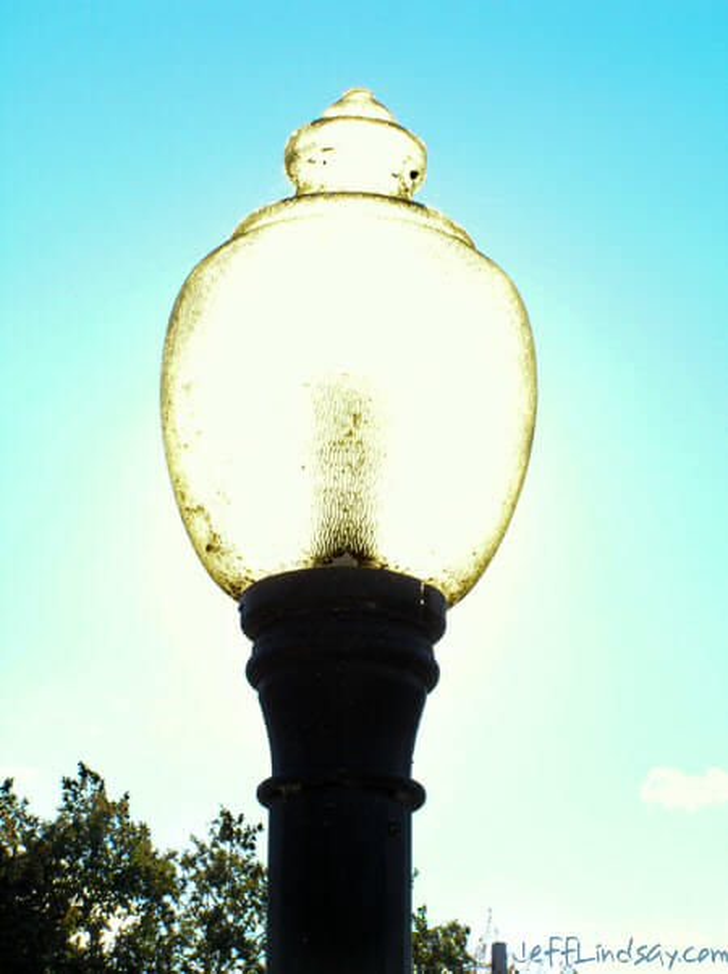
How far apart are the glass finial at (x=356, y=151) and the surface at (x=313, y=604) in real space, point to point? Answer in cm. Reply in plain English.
The surface at (x=313, y=604) lies at a distance from the glass finial at (x=356, y=151) of about 59.9 centimetres.
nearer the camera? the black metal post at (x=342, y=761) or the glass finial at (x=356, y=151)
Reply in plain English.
Between the glass finial at (x=356, y=151) and the black metal post at (x=342, y=761), the nearer to the camera turns out to be the black metal post.
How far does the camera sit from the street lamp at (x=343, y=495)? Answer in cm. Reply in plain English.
The street lamp at (x=343, y=495) appears at a camera distance of 184.2 centimetres.
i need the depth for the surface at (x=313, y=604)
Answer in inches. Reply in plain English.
From where the picture was taken, the surface at (x=313, y=604) is about 70.2 inches away.
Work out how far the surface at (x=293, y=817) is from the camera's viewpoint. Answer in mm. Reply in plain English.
Measured from the camera, the surface at (x=293, y=817) is 1721 millimetres away.
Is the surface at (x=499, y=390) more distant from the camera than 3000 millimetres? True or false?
False
